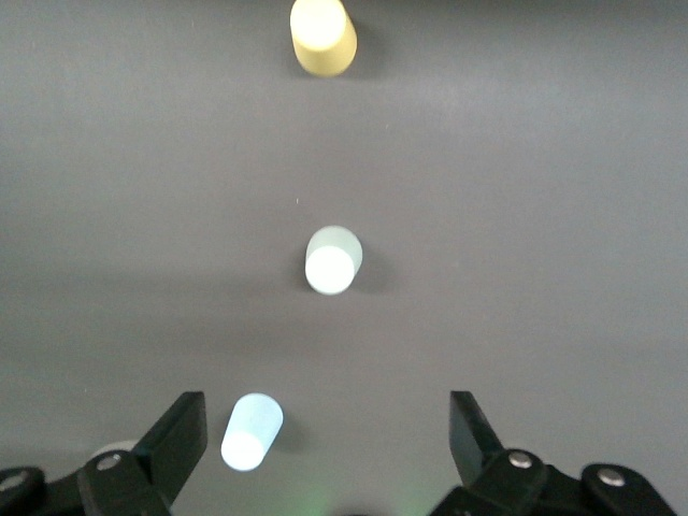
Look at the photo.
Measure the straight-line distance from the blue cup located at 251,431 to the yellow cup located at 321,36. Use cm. 47.9cm
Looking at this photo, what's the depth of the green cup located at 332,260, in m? 0.466m
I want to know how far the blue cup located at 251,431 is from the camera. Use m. 0.543m
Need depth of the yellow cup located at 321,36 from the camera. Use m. 0.418m
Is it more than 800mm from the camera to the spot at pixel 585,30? no
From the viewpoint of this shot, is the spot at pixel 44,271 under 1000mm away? yes
